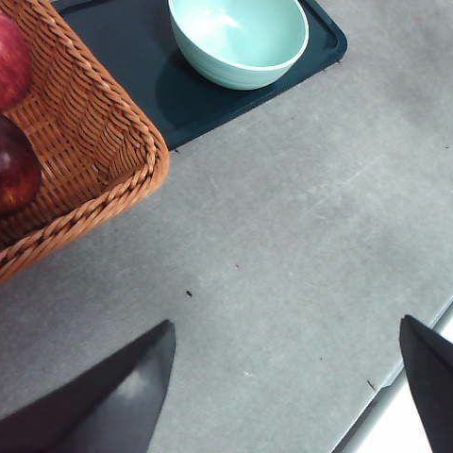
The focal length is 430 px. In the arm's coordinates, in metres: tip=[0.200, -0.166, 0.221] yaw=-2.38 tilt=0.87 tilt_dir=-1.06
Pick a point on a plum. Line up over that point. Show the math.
Plum: pixel (4, 165)
Spot straight below the gripper: (209, 401)
Gap right in the image: about -0.136 m
Gap up in the image: about 0.117 m
Image right, in the arm's axes = (cos(yaw), sin(yaw)) = (cos(-2.38), sin(-2.38)) = (-0.724, -0.690)
Image up, in the arm's axes = (-sin(yaw), cos(yaw)) = (0.690, -0.724)
Move = gap right * image right + gap up * image up = -0.136 * (-0.724, -0.690) + 0.117 * (0.690, -0.724) = (0.179, 0.009) m
New position = tip + move = (0.200, -0.166) + (0.179, 0.009) = (0.379, -0.157) m
Distance to move = sqrt(0.179^2 + 0.009^2) = 0.179 m
Lined up to begin with (within 0.02 m)? 0.179 >= 0.02, so no
